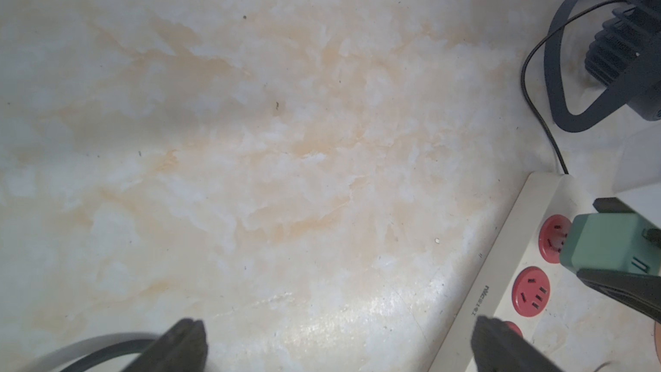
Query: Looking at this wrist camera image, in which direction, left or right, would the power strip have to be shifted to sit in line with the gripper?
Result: left
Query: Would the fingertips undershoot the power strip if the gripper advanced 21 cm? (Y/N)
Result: N
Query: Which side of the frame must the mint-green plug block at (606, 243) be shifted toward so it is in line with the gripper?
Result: left
